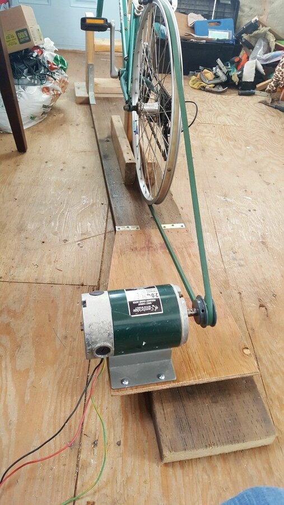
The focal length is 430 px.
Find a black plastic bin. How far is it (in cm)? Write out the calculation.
Pixel: (206, 54)
Edge pixels: (182, 58), (241, 48)
Span in pixels = √((241 − 182)² + (58 − 48)²) = 60 px
Actual span ≈ 34.2 cm
Depth = focal length × actual span ÷ span in pixels = 430 × 34.2 ÷ 60 = 245.1 cm
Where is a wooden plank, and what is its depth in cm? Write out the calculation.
Pixel: (200, 340)
Edge pixels: (133, 231), (225, 378)
Span in pixels = √((225 − 133)² + (378 − 231)²) = 173 px
Actual span ≈ 42.0 cm
Depth = focal length × actual span ÷ span in pixels = 430 × 42.0 ÷ 173 = 104.4 cm
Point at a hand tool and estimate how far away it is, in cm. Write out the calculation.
Pixel: (252, 93)
Edge pixels: (238, 92), (270, 95)
Span in pixels = √((270 − 238)² + (95 − 92)²) = 32 px
Actual span ≈ 17.2 cm
Depth = focal length × actual span ÷ span in pixels = 430 × 17.2 ÷ 32 = 231.1 cm
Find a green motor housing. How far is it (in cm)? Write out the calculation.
Pixel: (134, 320)
Edge pixels: (83, 327), (186, 313)
Span in pixels = √((186 − 83)² + (327 − 313)²) = 104 px
Actual span ≈ 20.6 cm
Depth = focal length × actual span ÷ span in pixels = 430 × 20.6 ÷ 104 = 85.2 cm
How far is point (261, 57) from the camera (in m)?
2.378
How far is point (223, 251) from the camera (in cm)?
127.9
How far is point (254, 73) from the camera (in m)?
2.328
